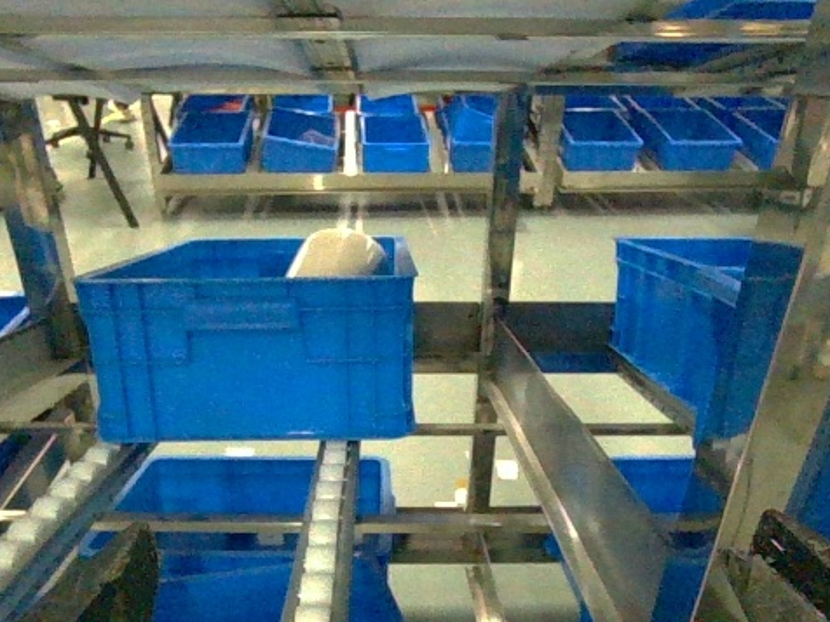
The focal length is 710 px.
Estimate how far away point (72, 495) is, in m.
0.604
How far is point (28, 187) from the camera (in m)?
0.931
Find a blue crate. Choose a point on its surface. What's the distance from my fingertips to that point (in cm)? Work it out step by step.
Where the fingertips would meet: at (460, 548), depth: about 10.0 cm
Blue crate: at (213, 347), depth: about 65.5 cm
Forward = object depth - fingertip depth = 65.5 - 10.0 = 55.5 cm
Right of the fingertips: about -18.1 cm
Down from the fingertips: about -6.2 cm
Straight-line distance = sqrt(forward^2 + right^2 + down^2) = sqrt(55.5^2 + (-18.1)^2 + (-6.2)^2) = 58.7 cm
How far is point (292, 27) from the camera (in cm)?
44.4
